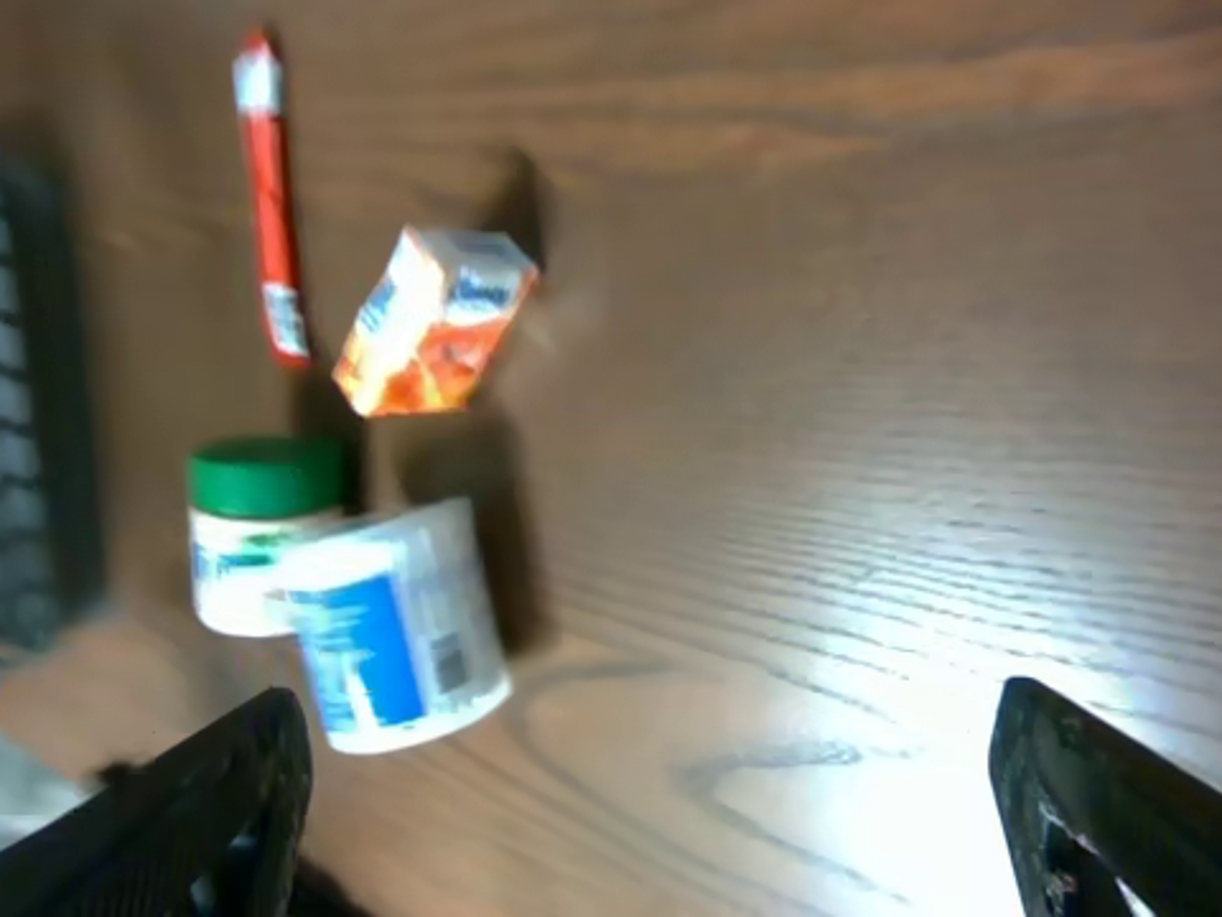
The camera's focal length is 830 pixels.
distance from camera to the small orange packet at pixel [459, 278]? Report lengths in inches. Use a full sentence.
From where the picture was taken, the small orange packet at pixel [459, 278] is about 11.2 inches away.

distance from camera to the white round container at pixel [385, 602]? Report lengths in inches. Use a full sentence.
From where the picture was taken, the white round container at pixel [385, 602] is about 12.0 inches away.

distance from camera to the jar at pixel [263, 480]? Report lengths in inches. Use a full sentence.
From where the picture was taken, the jar at pixel [263, 480] is about 14.5 inches away.

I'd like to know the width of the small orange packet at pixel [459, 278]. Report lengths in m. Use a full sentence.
The real-world width of the small orange packet at pixel [459, 278] is close to 0.052 metres.

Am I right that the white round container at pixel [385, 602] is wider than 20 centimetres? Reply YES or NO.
NO

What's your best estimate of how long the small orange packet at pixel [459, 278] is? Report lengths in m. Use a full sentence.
Judging from the image, the small orange packet at pixel [459, 278] is about 0.078 metres long.

